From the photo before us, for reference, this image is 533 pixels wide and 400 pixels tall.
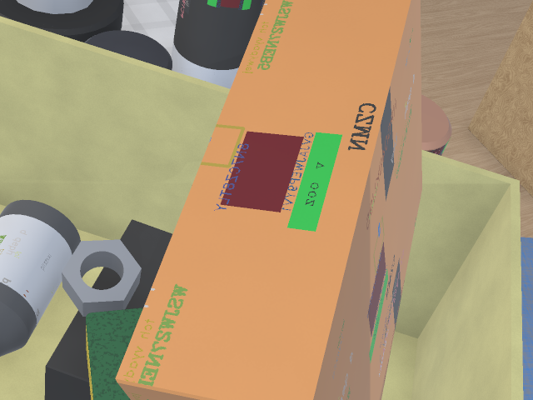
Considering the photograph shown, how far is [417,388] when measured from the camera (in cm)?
54.6

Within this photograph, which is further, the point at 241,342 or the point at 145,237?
the point at 145,237

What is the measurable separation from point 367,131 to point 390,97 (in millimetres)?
23

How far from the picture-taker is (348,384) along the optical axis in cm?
28.1

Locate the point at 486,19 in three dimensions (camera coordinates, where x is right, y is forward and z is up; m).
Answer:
(0.699, 2.475, 0.572)

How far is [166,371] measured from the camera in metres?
0.236

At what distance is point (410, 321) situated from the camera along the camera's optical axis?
0.583 meters

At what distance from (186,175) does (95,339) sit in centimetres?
16.4

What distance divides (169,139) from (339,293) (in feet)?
0.972

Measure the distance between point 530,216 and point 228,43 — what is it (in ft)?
4.365

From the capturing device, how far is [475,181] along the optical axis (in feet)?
1.585

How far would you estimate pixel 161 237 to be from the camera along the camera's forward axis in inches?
19.76

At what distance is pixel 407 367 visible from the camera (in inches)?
22.55

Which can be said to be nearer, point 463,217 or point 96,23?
point 463,217

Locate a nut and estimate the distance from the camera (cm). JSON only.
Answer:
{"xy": [109, 259], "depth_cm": 45.7}

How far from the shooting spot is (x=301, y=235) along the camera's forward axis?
258 mm

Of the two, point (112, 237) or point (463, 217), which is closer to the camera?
point (463, 217)

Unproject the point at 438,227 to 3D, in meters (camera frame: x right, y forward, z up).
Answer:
(0.114, 0.515, -0.018)
